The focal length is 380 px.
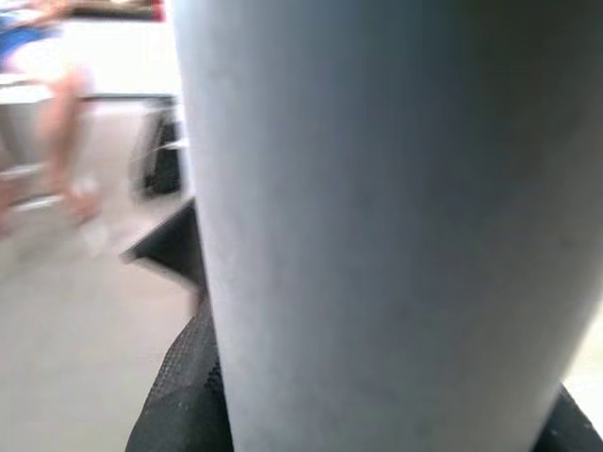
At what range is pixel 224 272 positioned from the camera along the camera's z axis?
0.191 feet

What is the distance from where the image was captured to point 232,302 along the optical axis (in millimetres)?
59

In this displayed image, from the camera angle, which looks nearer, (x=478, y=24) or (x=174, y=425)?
(x=478, y=24)

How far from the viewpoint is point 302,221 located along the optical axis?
1.86 inches

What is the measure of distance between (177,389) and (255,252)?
0.028 metres

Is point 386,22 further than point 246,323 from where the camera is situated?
No

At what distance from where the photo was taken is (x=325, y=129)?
0.042 metres

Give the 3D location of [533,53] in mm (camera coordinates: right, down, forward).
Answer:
(23, -17, 37)

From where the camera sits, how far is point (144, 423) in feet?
0.191

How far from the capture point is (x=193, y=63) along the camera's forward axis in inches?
1.90

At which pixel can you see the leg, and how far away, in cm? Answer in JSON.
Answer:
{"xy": [377, 216], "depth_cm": 4.5}

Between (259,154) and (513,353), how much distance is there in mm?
44

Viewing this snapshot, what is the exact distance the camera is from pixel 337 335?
52mm

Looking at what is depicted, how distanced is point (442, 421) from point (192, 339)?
0.142 ft

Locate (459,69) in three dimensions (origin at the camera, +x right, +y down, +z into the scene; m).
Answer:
(0.016, -0.016, 0.038)

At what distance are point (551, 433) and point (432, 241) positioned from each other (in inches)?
1.81

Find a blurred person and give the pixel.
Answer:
(47,56)

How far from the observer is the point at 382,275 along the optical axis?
0.047 meters
